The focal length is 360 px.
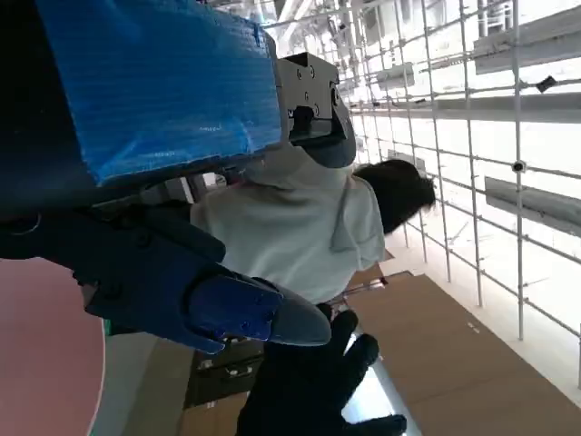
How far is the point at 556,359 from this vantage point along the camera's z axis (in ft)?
9.67

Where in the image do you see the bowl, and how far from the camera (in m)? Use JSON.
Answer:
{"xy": [44, 354], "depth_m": 0.293}

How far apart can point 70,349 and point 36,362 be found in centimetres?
2.4

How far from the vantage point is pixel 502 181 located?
338.2 centimetres

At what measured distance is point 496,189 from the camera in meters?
3.48

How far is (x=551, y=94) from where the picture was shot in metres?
2.60

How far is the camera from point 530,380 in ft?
8.93

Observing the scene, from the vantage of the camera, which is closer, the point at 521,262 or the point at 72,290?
the point at 72,290

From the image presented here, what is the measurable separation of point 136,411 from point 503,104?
142.61 inches

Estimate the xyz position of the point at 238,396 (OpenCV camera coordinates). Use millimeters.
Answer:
(-420, 1448, 2911)

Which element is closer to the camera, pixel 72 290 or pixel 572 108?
pixel 72 290

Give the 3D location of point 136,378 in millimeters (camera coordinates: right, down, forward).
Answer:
(-961, 994, 2222)

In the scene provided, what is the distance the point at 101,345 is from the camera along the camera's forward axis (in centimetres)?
31.1

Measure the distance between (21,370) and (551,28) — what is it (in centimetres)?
335.7

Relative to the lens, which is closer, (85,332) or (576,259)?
(85,332)

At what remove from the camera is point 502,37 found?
9.513 ft

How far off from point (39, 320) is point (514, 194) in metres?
3.79

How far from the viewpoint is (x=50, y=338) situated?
0.984 feet
